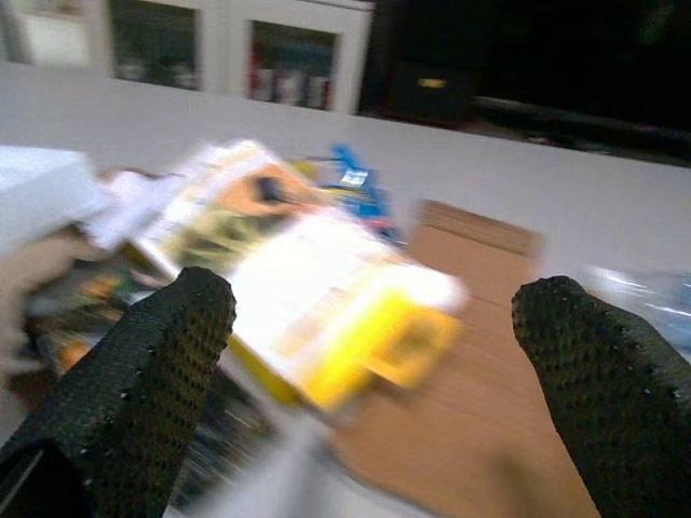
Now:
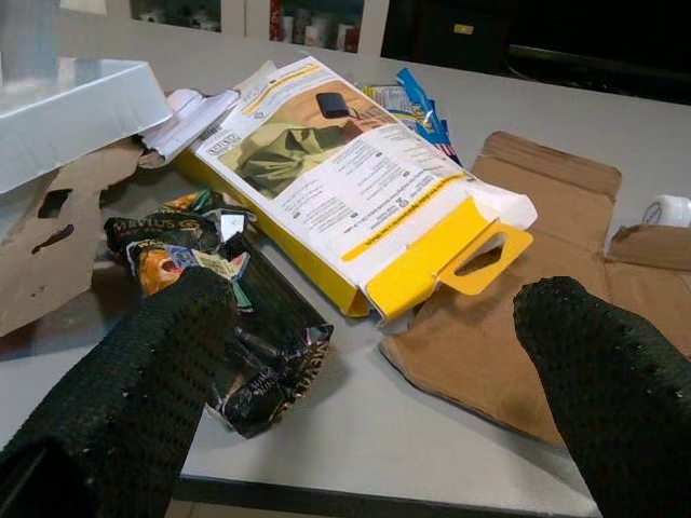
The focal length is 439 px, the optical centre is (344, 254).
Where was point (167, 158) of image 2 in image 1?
[107, 248]
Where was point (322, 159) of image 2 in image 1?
[259, 248]
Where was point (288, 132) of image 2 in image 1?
[227, 220]
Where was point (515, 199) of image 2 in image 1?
[443, 280]
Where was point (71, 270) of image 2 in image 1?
out of view
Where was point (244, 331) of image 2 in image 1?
hidden
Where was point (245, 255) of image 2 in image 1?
hidden
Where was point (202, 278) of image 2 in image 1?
on the gripper
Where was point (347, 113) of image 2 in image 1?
[283, 199]
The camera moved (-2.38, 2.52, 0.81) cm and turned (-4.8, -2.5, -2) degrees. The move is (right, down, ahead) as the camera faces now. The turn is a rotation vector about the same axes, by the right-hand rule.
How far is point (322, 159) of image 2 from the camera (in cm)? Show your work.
Match in image 1: (259, 248)
Lens distortion: small
Corrected for the turn = (259, 248) rotated by (4.8, 2.5, 2) degrees = (279, 209)
Parallax in y = 209 − 159 = 50 px
Pixels from centre = 209 − 254 = -45 px
Depth = (focal length × move down − pixels from centre × move ahead) / parallax = (439 × 2.52 − (-45) × 0.81) / 50 = (1106.28 − (-36.45)) / 50 = 1142.73 / 50 = 22.9 cm
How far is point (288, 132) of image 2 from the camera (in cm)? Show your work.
Match in image 1: (227, 220)
Lens distortion: small
Corrected for the turn = (227, 220) rotated by (4.8, 2.5, 2) degrees = (248, 179)
Parallax in y = 179 − 132 = 47 px
Pixels from centre = 179 − 254 = -75 px
Depth = (focal length × move down − pixels from centre × move ahead) / parallax = (439 × 2.52 − (-75) × 0.81) / 47 = (1106.28 − (-60.75)) / 47 = 1167.03 / 47 = 24.8 cm
